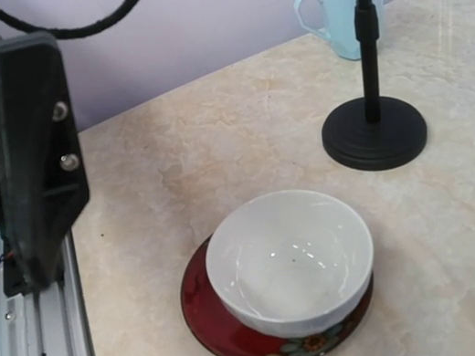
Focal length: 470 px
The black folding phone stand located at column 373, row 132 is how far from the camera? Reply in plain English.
The camera is 458 mm from the black folding phone stand located at column 373, row 132.
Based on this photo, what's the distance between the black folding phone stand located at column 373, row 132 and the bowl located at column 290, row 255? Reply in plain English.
It comes to 183 mm.
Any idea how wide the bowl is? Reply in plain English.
Close to 117 mm.
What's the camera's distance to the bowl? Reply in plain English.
371 mm or so.
